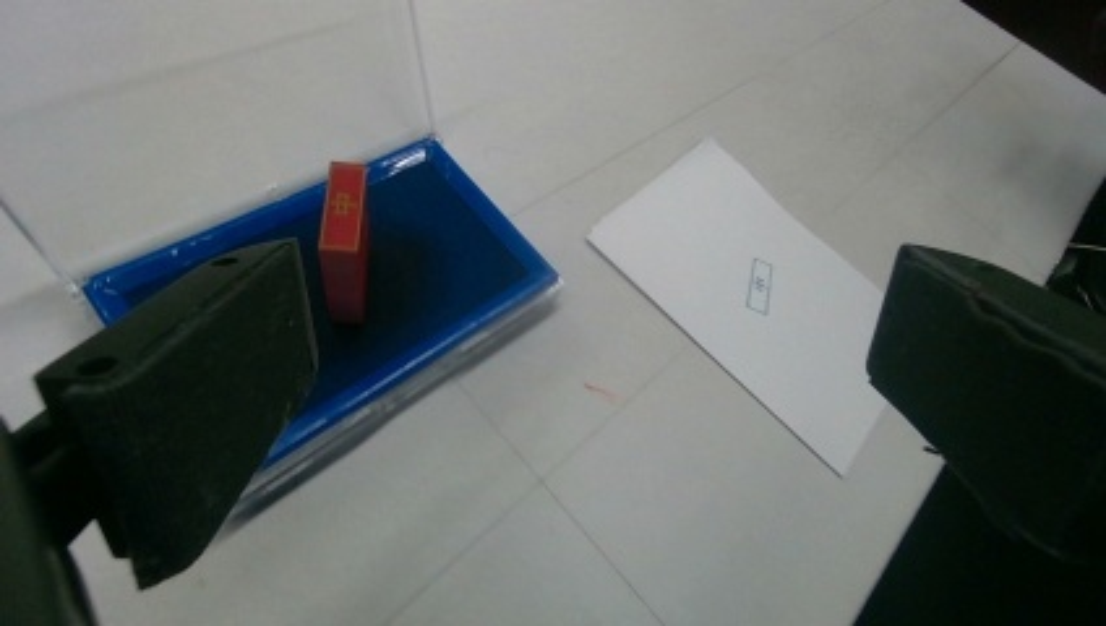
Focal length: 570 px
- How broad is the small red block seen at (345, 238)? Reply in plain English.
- Close to 1.2 cm.
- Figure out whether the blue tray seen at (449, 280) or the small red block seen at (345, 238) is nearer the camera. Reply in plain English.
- The closer one is the small red block.
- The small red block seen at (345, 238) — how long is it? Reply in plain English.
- I make the small red block seen at (345, 238) about 5.0 cm.
